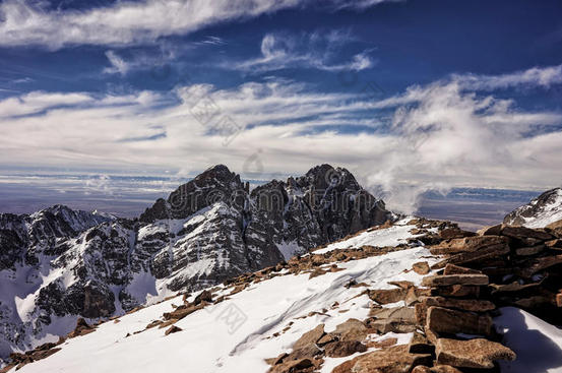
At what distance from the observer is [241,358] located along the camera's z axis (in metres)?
15.4

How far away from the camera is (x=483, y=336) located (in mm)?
11199

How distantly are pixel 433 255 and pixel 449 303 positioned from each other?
35.3 ft

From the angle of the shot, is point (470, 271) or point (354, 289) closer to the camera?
point (470, 271)

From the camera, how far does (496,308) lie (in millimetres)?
12888

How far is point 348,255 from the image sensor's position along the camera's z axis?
107 feet

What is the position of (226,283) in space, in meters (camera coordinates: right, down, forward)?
(-6.76, 12.07, 36.86)

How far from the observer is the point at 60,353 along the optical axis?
84.5 feet

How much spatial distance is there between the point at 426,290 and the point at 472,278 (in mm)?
2843

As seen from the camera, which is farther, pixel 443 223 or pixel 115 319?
pixel 443 223

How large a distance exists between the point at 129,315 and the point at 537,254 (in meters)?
39.4

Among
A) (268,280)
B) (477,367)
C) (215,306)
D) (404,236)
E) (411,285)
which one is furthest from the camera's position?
(404,236)

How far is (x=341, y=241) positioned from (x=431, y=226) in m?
13.7

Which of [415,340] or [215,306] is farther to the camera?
[215,306]

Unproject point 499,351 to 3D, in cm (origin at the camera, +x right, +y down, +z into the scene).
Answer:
(720, 545, 963)

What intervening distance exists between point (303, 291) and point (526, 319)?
13.6 meters

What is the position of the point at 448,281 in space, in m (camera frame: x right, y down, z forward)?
(7.03, 4.00, 12.33)

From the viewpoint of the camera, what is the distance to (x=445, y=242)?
18.1 m

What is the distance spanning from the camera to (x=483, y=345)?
33.0ft

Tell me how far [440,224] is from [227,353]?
38.9 metres

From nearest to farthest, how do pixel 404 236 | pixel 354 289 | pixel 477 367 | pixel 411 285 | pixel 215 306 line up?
pixel 477 367
pixel 411 285
pixel 354 289
pixel 215 306
pixel 404 236

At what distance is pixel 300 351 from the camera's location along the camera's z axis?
13.7 meters

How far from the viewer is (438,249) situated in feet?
54.5
